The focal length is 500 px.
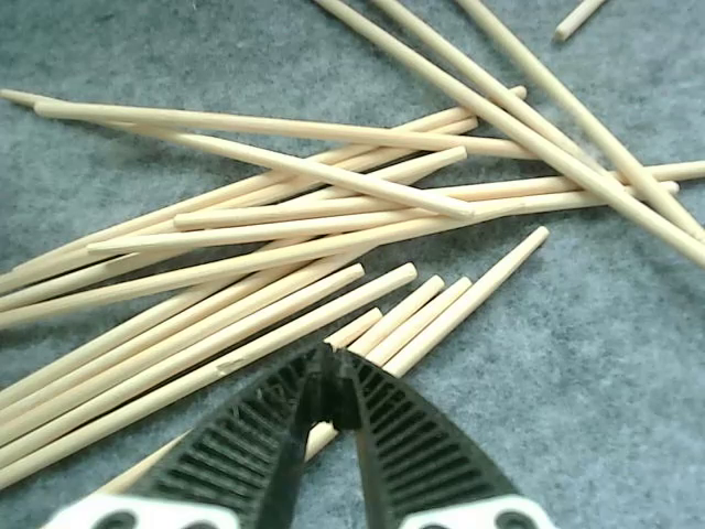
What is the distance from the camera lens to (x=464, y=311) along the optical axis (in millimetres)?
149

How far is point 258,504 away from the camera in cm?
7.7

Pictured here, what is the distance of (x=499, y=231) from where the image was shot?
16.0 cm

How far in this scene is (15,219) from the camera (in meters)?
0.180

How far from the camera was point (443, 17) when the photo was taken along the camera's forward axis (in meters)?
0.192

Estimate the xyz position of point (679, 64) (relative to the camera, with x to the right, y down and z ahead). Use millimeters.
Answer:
(110, -70, 174)

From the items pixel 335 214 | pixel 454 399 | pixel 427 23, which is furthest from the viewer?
pixel 427 23

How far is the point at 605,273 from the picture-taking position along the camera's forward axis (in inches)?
6.03

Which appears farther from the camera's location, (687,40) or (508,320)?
(687,40)

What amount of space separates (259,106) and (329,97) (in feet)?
0.088

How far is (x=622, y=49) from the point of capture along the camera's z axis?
0.178 m

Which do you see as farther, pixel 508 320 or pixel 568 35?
pixel 568 35

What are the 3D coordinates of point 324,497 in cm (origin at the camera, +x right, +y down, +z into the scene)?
(-1.1, 6.5, 13.9)

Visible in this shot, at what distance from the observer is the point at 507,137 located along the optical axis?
17.1 centimetres

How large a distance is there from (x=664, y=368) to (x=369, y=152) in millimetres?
111

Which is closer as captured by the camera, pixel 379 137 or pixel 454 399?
pixel 454 399

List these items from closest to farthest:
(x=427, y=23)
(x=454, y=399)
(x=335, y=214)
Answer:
(x=454, y=399) < (x=335, y=214) < (x=427, y=23)

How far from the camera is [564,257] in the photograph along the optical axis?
0.156 meters

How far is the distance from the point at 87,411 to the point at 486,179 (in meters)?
0.144

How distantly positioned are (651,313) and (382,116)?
10.8cm

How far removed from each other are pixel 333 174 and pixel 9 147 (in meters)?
0.131

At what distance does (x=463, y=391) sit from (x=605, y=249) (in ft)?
0.207

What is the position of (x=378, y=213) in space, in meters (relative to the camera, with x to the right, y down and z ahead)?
(0.004, -0.017, 0.161)
